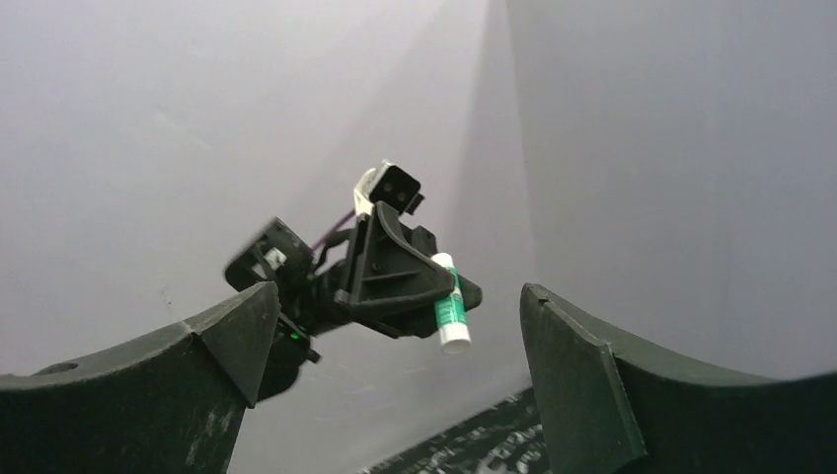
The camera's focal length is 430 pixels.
> How far from the tips of my gripper is the small cylindrical glue stick?
The distance from the fingertips to the small cylindrical glue stick is 126mm.
